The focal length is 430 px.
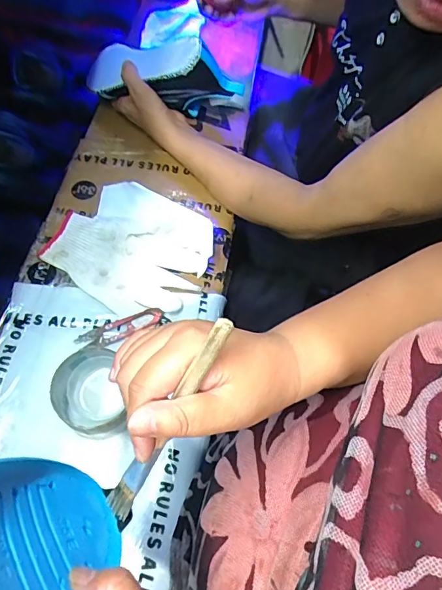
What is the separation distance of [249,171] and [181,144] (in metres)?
0.113

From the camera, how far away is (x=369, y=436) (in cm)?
23.0

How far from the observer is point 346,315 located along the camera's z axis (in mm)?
309

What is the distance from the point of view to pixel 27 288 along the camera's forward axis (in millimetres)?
523

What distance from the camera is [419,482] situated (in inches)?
7.35

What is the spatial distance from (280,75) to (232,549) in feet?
2.985

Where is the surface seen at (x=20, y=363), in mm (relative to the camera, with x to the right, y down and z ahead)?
(-224, 76, 484)

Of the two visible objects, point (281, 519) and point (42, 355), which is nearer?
point (281, 519)

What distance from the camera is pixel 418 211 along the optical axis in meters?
0.449

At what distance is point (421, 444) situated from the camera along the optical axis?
0.645 feet

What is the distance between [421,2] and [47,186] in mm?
563

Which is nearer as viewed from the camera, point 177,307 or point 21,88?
point 177,307

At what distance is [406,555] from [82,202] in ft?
1.815

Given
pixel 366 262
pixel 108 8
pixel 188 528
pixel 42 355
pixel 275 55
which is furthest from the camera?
pixel 275 55

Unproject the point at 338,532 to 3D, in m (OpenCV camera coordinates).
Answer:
(0.055, 0.112, 0.204)

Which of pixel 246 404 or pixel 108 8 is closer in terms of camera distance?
pixel 246 404

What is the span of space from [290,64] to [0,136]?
0.920 meters

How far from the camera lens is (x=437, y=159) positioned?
1.236ft

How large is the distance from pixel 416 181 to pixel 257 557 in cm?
34.1

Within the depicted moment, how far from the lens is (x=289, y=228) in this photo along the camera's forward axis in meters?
0.556

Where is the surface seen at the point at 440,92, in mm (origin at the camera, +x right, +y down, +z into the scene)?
(186, -172, 366)

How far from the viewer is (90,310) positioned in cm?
51.8

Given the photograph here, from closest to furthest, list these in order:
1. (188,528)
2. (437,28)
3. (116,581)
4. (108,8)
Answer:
(116,581)
(437,28)
(188,528)
(108,8)
